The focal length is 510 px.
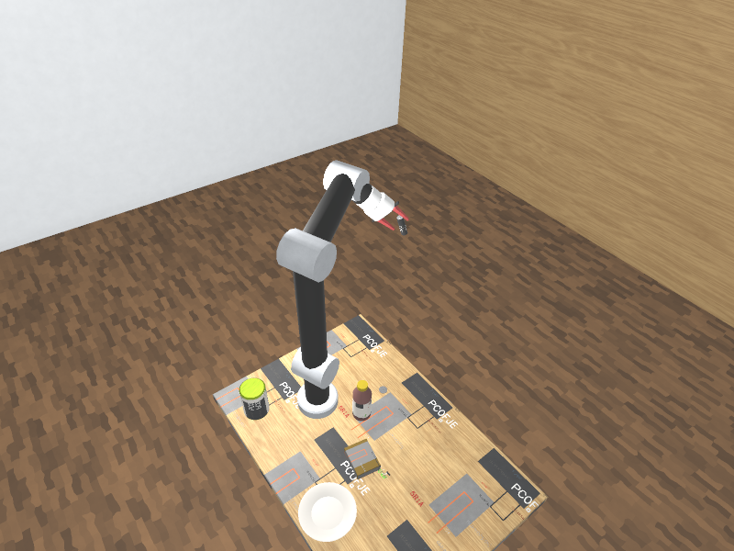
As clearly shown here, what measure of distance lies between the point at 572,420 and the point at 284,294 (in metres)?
1.632

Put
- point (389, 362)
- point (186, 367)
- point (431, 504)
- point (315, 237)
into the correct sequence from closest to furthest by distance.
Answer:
point (315, 237)
point (431, 504)
point (389, 362)
point (186, 367)

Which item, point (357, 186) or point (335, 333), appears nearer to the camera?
point (357, 186)

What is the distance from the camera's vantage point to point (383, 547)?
123.1cm

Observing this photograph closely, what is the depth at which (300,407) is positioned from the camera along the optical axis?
148.2cm

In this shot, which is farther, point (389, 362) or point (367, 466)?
point (389, 362)

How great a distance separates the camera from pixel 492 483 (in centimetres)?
135.5

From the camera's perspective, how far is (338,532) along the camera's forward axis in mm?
1244

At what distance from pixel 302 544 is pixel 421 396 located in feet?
2.822

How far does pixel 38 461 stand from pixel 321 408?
58.44 inches

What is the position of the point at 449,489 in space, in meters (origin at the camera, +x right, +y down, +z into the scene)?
(0.217, 0.563, 1.342)

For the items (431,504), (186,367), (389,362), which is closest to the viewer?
(431,504)

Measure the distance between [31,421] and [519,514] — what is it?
84.36 inches

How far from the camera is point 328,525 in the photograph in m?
1.261

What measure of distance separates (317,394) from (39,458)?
1.505m

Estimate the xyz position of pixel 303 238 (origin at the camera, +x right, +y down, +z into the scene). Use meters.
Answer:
(-0.139, -0.081, 1.109)

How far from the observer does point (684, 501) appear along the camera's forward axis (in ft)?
6.852

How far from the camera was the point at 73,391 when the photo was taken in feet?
7.897

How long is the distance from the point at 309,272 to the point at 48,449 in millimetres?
1827

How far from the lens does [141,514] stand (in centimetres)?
199.8

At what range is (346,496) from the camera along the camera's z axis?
1.308 meters

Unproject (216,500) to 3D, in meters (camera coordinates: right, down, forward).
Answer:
(-0.608, 0.904, 2.048)
